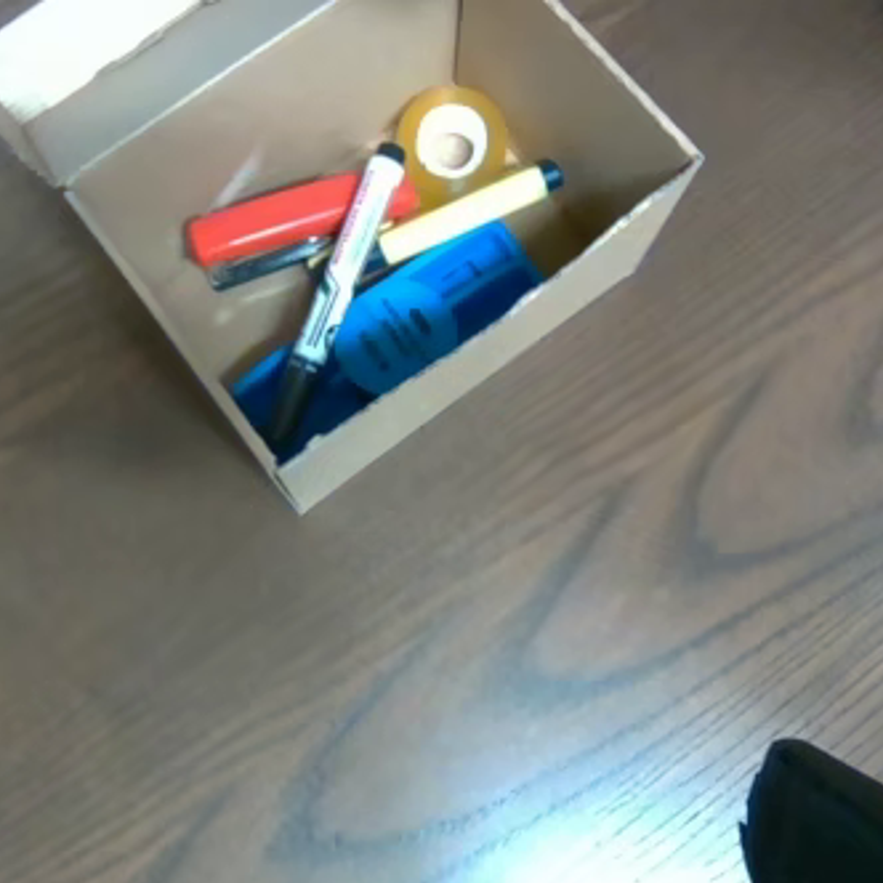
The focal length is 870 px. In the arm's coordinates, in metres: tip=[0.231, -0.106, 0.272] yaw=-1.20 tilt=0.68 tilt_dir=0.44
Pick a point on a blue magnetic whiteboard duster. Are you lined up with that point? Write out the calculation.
Blue magnetic whiteboard duster: pixel (461, 283)
Going straight down, the gripper lands at: (375, 705)
Gap right in the image ≈ 0.039 m
Gap up in the image ≈ 0.179 m
Image right, in the arm's axes = (cos(yaw), sin(yaw)) = (cos(-1.20), sin(-1.20)) = (0.362, -0.932)
Image up, in the arm's axes = (-sin(yaw), cos(yaw)) = (0.932, 0.362)
Move = gap right * image right + gap up * image up = 0.039 * (0.362, -0.932) + 0.179 * (0.932, 0.362) = (0.181, 0.028) m
Goal = tip + move = (0.231, -0.106) + (0.181, 0.028) = (0.412, -0.078) m
Length of the move = sqrt(0.181^2 + 0.028^2) = 0.183 m
Lined up (within 0.02 m)? 0.183 >= 0.02, so no
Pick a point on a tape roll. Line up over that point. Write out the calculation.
Tape roll: pixel (450, 134)
Going straight down, the gripper lands at: (375, 705)
Gap right in the image ≈ 0.037 m
Gap up in the image ≈ 0.258 m
Image right, in the arm's axes = (cos(yaw), sin(yaw)) = (cos(-1.20), sin(-1.20)) = (0.362, -0.932)
Image up, in the arm's axes = (-sin(yaw), cos(yaw)) = (0.932, 0.362)
Move = gap right * image right + gap up * image up = 0.037 * (0.362, -0.932) + 0.258 * (0.932, 0.362) = (0.254, 0.059) m
Goal = tip + move = (0.231, -0.106) + (0.254, 0.059) = (0.485, -0.047) m
Length of the move = sqrt(0.254^2 + 0.059^2) = 0.261 m
Lined up already (within 0.02 m)? 0.261 >= 0.02, so no
